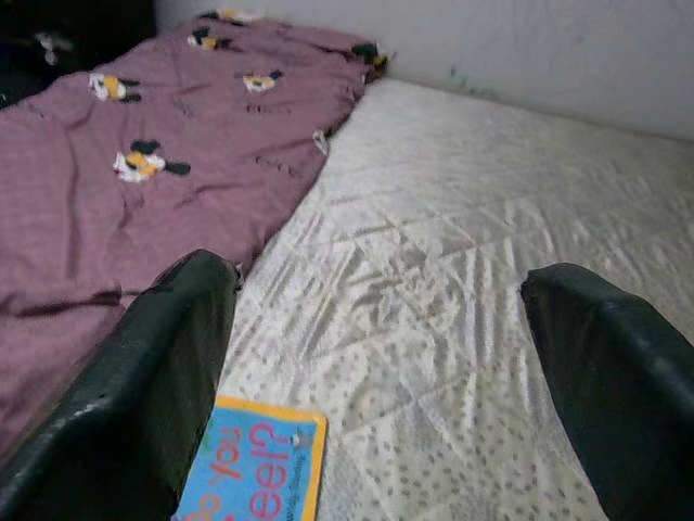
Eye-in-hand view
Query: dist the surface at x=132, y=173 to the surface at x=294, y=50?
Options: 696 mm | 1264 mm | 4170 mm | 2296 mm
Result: 696 mm
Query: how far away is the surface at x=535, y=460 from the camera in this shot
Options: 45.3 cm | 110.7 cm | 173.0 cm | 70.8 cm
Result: 45.3 cm
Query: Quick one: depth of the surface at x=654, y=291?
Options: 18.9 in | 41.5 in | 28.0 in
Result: 28.0 in
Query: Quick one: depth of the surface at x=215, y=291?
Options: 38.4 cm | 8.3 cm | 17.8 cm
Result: 8.3 cm
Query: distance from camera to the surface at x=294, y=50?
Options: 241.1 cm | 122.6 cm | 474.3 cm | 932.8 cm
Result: 122.6 cm
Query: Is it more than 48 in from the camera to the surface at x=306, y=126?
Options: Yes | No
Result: No
